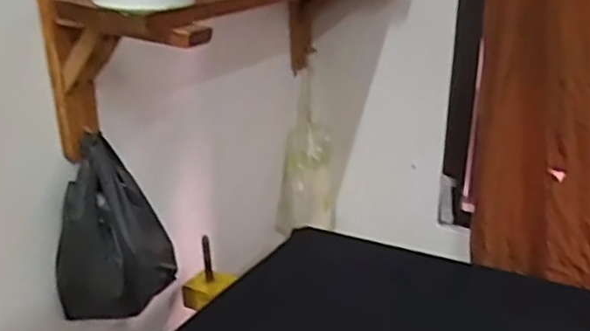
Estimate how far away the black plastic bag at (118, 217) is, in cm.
86.0
